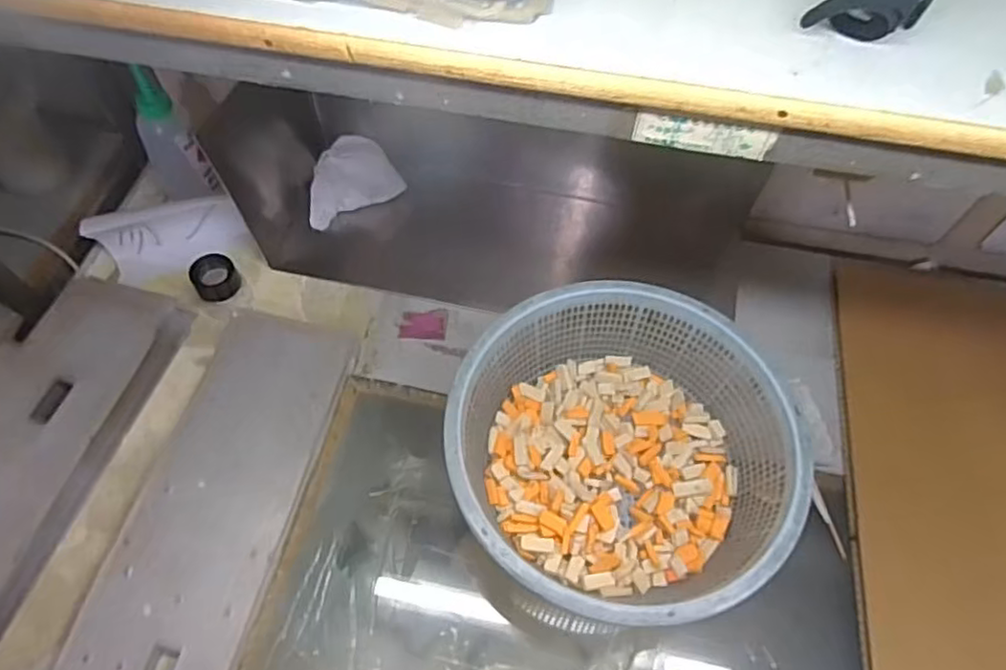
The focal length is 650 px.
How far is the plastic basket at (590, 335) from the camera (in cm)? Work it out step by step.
Edge pixels: (444, 462), (814, 462)
True span ≈ 29.4 cm
Span in the image = 814 − 444 = 370 px
Depth = focal length × true span ÷ span in the image = 650 × 29.4 ÷ 370 = 51.6 cm
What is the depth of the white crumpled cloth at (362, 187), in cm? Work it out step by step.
Edge pixels: (309, 224), (405, 181)
True span ≈ 11.2 cm
Span in the image = √((405 − 309)² + (224 − 181)²) = 105 px
Depth = focal length × true span ÷ span in the image = 650 × 11.2 ÷ 105 = 69.3 cm
